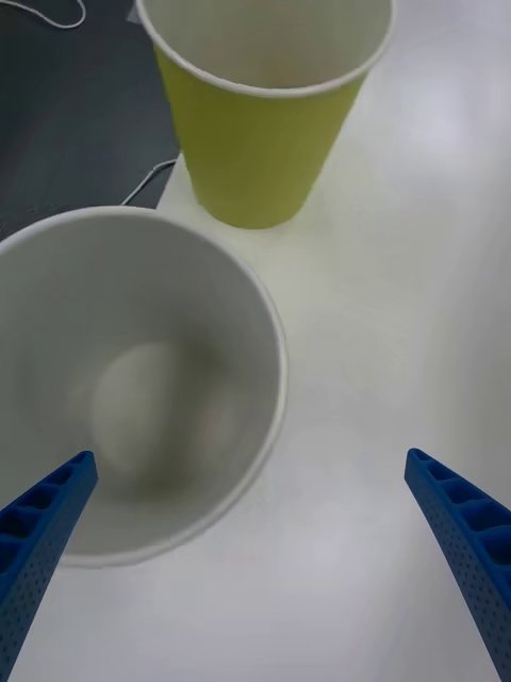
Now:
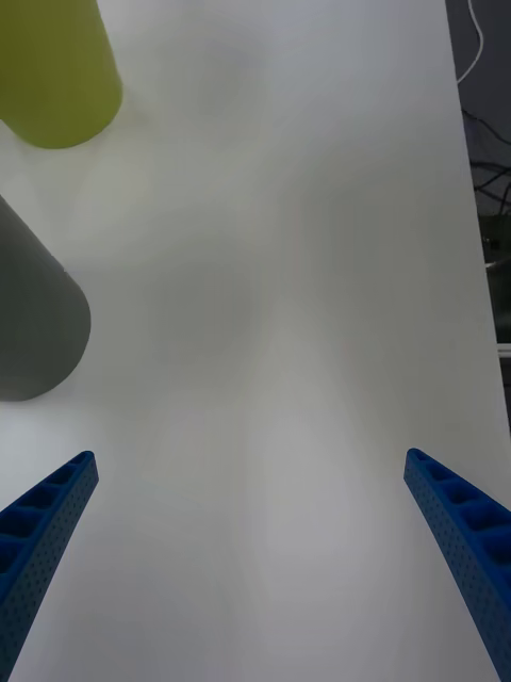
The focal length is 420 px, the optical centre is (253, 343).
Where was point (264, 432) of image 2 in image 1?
[379, 595]
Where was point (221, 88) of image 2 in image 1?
[408, 224]
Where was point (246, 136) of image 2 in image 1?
[422, 283]
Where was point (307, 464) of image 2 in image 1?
[413, 641]
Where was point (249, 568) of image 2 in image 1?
out of view
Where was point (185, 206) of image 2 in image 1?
[351, 335]
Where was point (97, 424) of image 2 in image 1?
[221, 537]
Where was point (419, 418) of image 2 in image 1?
out of view
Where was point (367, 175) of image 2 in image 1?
out of view
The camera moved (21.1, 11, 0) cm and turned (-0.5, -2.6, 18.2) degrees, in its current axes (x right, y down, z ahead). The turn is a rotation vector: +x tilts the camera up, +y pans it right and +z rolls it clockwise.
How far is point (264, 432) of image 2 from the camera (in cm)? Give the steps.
Same point in image 1: (379, 595)
Lens distortion: small
Corrected for the turn = (379, 595) rotated by (0.5, 2.6, -18.2) degrees = (473, 539)
Disparity in x = 473 - 264 = 209 px
Pixels from centre = 473 - 253 = 220 px
Depth = (focal length * move right - pixels from centre * move ahead) / disparity = (420 * 21.1 - 220 * 0) / 209 = (8862 - 0) / 209 = 8862 / 209 = 42.4 cm
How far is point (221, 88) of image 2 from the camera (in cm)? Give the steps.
Same point in image 1: (408, 224)
Lens distortion: small
Corrected for the turn = (408, 224) rotated by (0.5, 2.6, -18.2) degrees = (383, 172)
Disparity in x = 383 - 221 = 162 px
Pixels from centre = 383 - 253 = 130 px
Depth = (focal length * move right - pixels from centre * move ahead) / disparity = (420 * 21.1 - 130 * 0) / 162 = (8862 - 0) / 162 = 8862 / 162 = 54.7 cm
